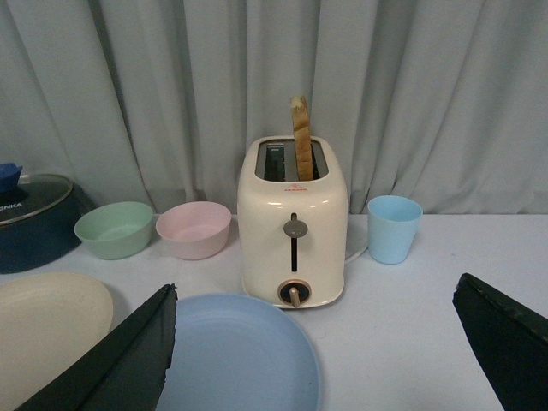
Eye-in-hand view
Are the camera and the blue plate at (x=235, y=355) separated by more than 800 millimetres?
No
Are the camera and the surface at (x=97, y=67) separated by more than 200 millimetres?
Yes
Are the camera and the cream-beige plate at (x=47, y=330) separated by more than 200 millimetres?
Yes
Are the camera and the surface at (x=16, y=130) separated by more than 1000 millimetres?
No
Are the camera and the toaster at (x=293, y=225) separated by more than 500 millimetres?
No
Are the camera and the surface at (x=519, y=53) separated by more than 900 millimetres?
No
